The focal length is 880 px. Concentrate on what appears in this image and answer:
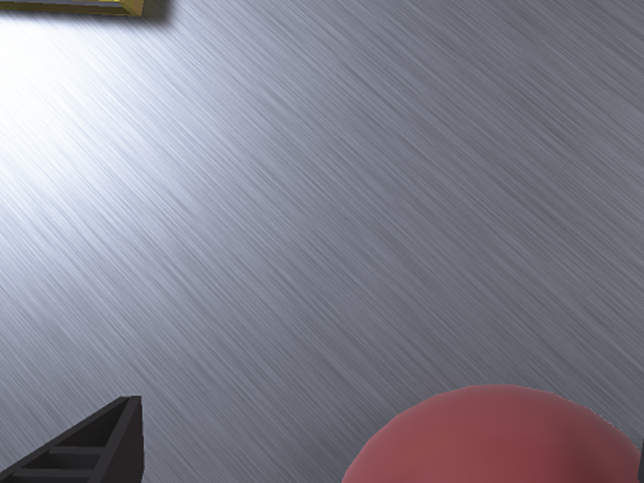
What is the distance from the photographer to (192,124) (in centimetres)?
22.8

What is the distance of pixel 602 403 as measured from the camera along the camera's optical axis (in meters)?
0.20

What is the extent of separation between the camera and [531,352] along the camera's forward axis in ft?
0.66

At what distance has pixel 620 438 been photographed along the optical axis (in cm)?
15.7

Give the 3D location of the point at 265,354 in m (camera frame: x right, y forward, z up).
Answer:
(-0.014, 0.217, -0.028)

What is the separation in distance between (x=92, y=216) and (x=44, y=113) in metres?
0.03

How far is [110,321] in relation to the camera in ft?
0.75

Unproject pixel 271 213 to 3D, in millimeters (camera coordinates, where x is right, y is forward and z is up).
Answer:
(-13, 220, 7)

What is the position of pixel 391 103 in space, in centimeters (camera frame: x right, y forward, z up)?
(1.7, 21.6, 3.4)

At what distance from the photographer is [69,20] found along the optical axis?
24.1cm

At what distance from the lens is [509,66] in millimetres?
210

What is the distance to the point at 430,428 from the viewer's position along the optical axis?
0.509ft

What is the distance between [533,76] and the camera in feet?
0.68
